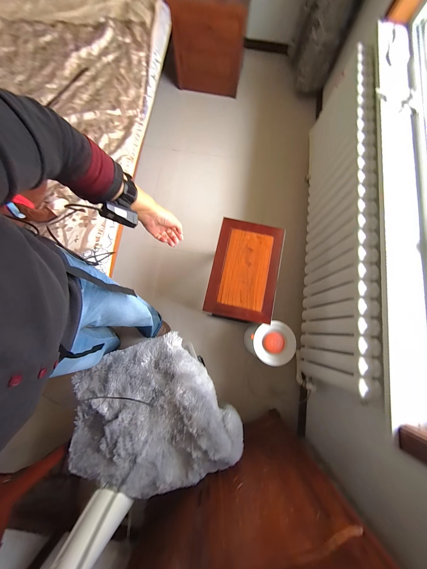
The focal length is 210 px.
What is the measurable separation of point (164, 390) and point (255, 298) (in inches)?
21.26

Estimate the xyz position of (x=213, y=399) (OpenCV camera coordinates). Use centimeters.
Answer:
(0.1, 49.6, 89.8)

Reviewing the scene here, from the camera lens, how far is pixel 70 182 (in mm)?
357

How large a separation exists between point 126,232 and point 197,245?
0.458 m

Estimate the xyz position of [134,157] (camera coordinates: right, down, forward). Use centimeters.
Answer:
(-38.7, -62.2, 101.5)

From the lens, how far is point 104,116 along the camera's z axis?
993 millimetres

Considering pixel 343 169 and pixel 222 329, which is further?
pixel 222 329

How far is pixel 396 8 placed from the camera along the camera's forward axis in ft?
3.020

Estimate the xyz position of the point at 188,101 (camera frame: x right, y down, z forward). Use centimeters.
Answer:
(-18.6, -135.1, 153.1)

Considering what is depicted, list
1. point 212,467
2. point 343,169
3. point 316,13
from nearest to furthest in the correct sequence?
point 212,467 < point 343,169 < point 316,13

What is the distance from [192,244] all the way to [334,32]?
151.3 centimetres

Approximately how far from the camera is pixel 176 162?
1506mm

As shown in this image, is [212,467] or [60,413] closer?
[212,467]

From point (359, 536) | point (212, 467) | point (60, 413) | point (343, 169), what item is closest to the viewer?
point (359, 536)

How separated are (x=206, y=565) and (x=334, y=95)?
200.6 centimetres

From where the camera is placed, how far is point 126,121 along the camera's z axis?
3.273ft

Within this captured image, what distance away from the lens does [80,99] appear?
100.1 centimetres

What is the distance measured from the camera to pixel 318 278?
3.420ft

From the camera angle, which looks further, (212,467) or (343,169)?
(343,169)

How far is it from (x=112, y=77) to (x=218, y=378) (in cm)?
170.3

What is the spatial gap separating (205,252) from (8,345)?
3.885 feet

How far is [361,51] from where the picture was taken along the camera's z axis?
0.968 m

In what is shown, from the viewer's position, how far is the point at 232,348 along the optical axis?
1277mm
